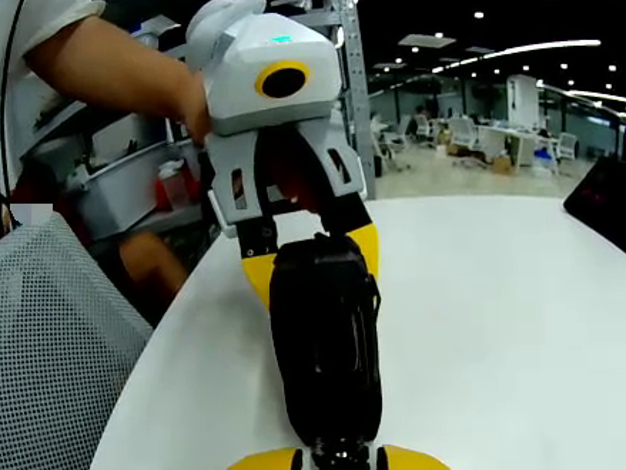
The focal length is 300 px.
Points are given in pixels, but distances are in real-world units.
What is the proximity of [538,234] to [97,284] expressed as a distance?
50.0 centimetres

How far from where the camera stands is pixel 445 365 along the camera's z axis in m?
0.159

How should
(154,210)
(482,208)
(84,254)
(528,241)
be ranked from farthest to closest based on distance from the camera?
(154,210), (482,208), (528,241), (84,254)

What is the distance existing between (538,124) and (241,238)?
5997 millimetres

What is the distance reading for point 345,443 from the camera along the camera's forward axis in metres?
0.104

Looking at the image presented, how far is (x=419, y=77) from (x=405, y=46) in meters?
0.687

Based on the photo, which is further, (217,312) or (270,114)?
(217,312)

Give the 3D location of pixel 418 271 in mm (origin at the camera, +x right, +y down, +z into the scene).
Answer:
(98, 32, 267)

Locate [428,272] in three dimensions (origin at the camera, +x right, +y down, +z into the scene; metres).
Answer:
(0.106, 0.032, 0.262)

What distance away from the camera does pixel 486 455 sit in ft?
0.320

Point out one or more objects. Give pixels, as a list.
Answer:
- metal shelving rack [338,22]

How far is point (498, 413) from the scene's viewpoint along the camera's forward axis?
11.8 cm

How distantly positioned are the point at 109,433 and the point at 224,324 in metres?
0.133

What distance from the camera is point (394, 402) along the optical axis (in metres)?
0.142

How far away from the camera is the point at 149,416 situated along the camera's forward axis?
15.1cm

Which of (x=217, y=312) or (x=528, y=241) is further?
(x=528, y=241)

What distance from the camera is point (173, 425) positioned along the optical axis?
144 millimetres

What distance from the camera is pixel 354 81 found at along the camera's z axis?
32.10 inches
